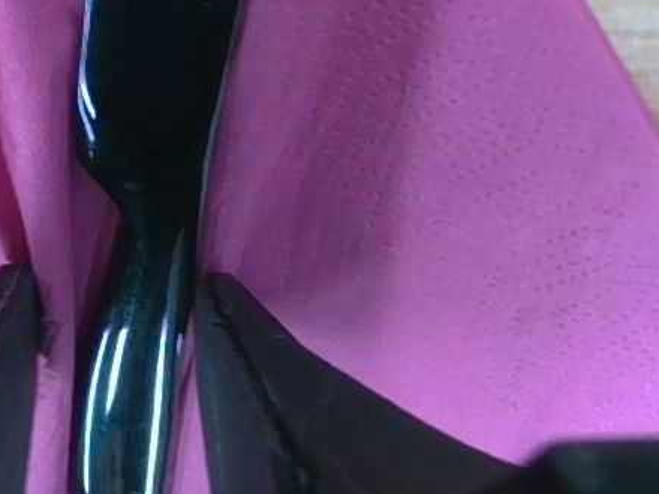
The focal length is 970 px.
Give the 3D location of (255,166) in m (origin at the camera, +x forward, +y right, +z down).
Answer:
(0.136, -0.011, -0.011)

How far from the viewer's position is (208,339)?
13.4cm

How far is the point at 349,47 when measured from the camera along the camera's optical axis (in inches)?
4.97

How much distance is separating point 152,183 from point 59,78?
19 millimetres

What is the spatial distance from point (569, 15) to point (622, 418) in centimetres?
7.3

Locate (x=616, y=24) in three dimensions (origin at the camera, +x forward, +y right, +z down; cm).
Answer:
(12.8, 3.5, -2.8)

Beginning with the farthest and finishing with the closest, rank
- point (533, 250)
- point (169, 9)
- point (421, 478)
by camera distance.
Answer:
1. point (533, 250)
2. point (169, 9)
3. point (421, 478)

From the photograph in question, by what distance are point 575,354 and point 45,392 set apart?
0.084 meters

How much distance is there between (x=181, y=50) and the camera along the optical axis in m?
0.122

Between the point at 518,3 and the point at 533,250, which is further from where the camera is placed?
the point at 533,250

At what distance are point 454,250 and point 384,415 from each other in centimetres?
5.9

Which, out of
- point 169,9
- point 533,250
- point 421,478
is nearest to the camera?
point 421,478

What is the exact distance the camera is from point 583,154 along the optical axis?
0.139m

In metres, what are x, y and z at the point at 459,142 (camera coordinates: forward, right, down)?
(0.136, 0.017, -0.014)

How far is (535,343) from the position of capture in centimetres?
15.9

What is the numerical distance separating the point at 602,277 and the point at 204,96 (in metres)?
0.065

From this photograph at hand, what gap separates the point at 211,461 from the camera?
15.7 cm

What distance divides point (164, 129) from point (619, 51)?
0.059 m

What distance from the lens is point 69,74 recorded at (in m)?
0.125

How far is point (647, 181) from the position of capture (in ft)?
0.467

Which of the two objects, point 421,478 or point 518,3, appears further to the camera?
point 518,3

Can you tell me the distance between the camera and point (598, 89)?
13.3 cm

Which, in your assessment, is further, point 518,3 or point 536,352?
point 536,352
